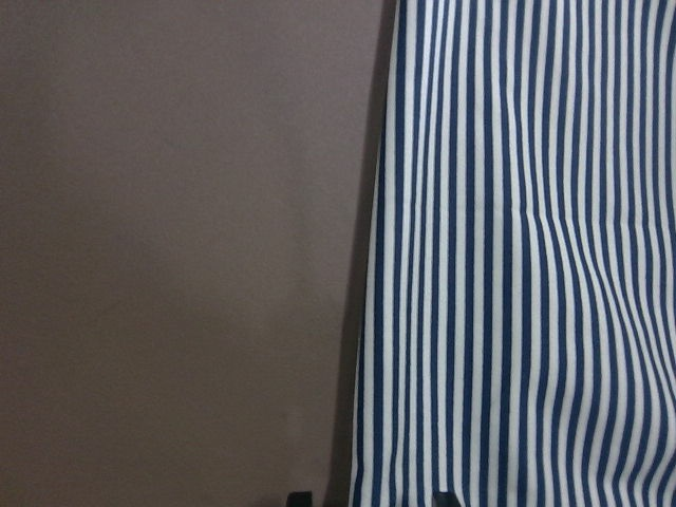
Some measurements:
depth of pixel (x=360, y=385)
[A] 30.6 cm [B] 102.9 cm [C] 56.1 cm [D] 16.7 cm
D

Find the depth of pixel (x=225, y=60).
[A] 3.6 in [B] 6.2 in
B

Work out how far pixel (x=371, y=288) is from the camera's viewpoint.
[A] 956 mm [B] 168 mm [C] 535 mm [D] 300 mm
B

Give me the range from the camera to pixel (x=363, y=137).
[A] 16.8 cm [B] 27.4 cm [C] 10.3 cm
A

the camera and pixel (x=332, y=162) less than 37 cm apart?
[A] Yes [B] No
A

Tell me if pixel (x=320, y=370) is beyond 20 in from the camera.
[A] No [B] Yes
A

